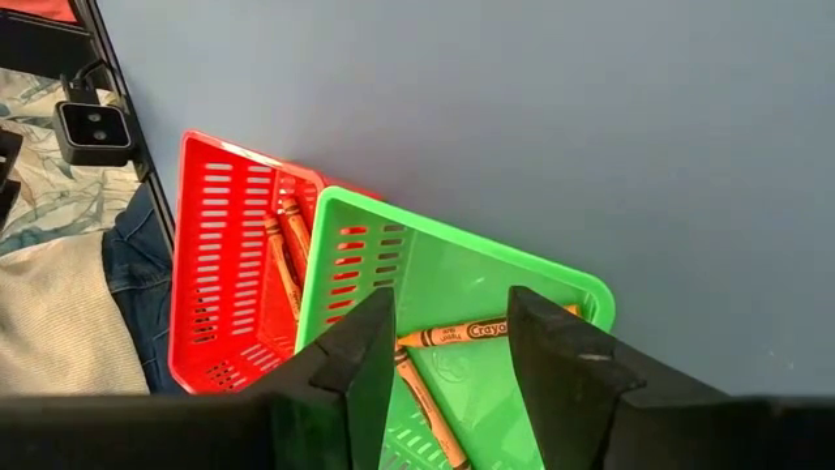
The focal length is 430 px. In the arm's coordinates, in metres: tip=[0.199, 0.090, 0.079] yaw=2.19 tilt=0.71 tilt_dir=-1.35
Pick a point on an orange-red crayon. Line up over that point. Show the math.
Orange-red crayon: pixel (270, 222)
Spot straight below the gripper: (566, 263)
Gap right in the image ≈ -0.179 m
Gap up in the image ≈ 0.009 m
Image right, in the arm's axes = (cos(yaw), sin(yaw)) = (cos(2.19), sin(2.19)) = (-0.580, 0.814)
Image up, in the arm's axes = (-sin(yaw), cos(yaw)) = (-0.814, -0.580)
Move = gap right · image right + gap up · image up = -0.179 · (-0.580, 0.814) + 0.009 · (-0.814, -0.580) = (0.096, -0.151) m
Goal = tip + move = (0.199, 0.090) + (0.096, -0.151) = (0.295, -0.061) m
Length of the move = √(0.096² + (-0.151)²) = 0.179 m
Lined up already (within 0.02 m)? 0.179 ≥ 0.02, so no
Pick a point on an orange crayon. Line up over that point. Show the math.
Orange crayon: pixel (439, 428)
Spot straight below the gripper: (566, 263)
Gap right in the image ≈ -0.053 m
Gap up in the image ≈ -0.085 m
Image right, in the arm's axes = (cos(yaw), sin(yaw)) = (cos(2.19), sin(2.19)) = (-0.580, 0.814)
Image up, in the arm's axes = (-sin(yaw), cos(yaw)) = (-0.814, -0.580)
Move = gap right · image right + gap up · image up = -0.053 · (-0.580, 0.814) + (-0.085) · (-0.814, -0.580) = (0.100, 0.006) m
Goal = tip + move = (0.199, 0.090) + (0.100, 0.006) = (0.299, 0.096) m
Length of the move = √(0.100² + 0.006²) = 0.100 m
Lined up already (within 0.02 m)? 0.100 ≥ 0.02, so no
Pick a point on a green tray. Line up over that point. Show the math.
Green tray: pixel (450, 272)
Spot straight below the gripper: (566, 263)
Gap right in the image ≈ -0.053 m
Gap up in the image ≈ -0.009 m
Image right, in the arm's axes = (cos(yaw), sin(yaw)) = (cos(2.19), sin(2.19)) = (-0.580, 0.814)
Image up, in the arm's axes = (-sin(yaw), cos(yaw)) = (-0.814, -0.580)
Move = gap right · image right + gap up · image up = -0.053 · (-0.580, 0.814) + (-0.009) · (-0.814, -0.580) = (0.038, -0.038) m
Goal = tip + move = (0.199, 0.090) + (0.038, -0.038) = (0.237, 0.052) m
Length of the move = √(0.038² + (-0.038)²) = 0.054 m
Lined up already (within 0.02 m)? 0.054 ≥ 0.02, so no
